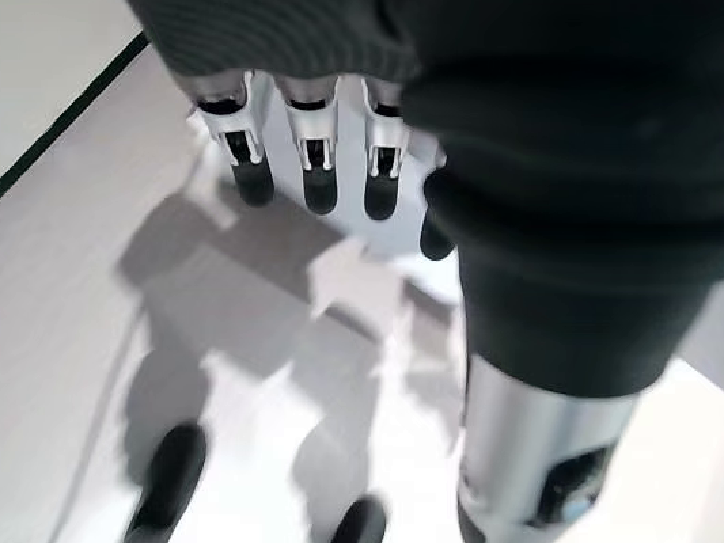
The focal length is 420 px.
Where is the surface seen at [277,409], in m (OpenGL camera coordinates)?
(-0.123, -0.201, -0.580)

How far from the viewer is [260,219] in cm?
62.1

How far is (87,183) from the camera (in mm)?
553

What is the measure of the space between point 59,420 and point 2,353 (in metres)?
0.105

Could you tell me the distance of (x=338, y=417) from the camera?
606 millimetres

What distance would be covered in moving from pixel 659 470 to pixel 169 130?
1.031m

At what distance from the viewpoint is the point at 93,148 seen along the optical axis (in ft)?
1.839

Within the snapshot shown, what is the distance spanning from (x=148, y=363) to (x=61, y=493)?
18.5 cm

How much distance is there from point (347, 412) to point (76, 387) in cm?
36.5

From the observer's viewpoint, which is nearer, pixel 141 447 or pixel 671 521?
pixel 141 447

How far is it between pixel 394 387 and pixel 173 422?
1.077 feet

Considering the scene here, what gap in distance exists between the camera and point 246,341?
585mm

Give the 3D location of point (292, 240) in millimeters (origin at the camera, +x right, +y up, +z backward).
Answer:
(-105, 45, -631)

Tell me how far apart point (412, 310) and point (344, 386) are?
0.548 feet

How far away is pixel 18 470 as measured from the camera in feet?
1.524

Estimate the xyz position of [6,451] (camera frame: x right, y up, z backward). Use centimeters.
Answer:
(-42.9, -21.6, -46.4)

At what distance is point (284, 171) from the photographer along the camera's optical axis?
1.668 ft

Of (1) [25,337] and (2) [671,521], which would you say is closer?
(1) [25,337]

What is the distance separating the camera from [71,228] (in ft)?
1.768

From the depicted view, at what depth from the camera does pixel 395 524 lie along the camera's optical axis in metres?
0.599

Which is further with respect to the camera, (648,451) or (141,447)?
(648,451)
